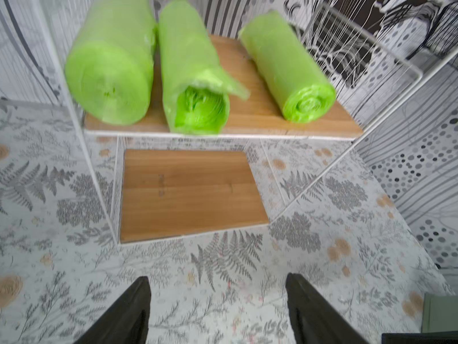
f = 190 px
Q: After a horizontal mirror of the image, is the stickered green roll at (x=199, y=85) found to the right or left of the light green roll at (x=302, y=90)?
A: right
Q: If a detector's box slid from the stickered green roll at (x=199, y=85) onto the light green roll at (x=302, y=90) by mistake, did it slide left or right?
A: right
